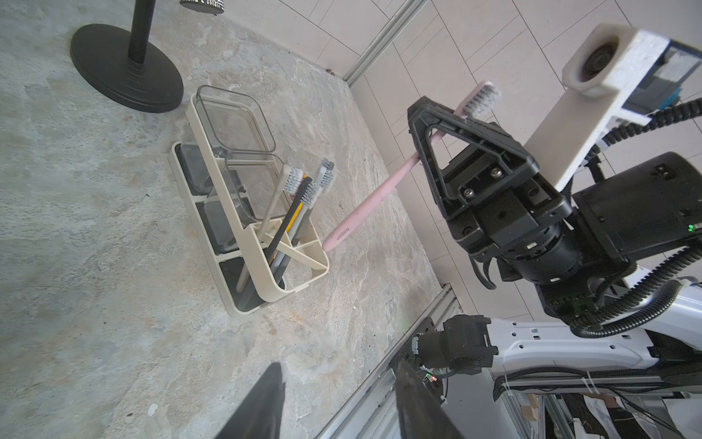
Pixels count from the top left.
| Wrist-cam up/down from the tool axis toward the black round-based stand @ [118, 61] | up |
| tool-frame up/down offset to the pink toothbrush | 9 cm up |
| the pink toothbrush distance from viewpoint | 16 cm |
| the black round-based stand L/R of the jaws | left |
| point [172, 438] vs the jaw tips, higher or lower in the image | lower |
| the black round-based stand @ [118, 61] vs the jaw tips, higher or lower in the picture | higher |
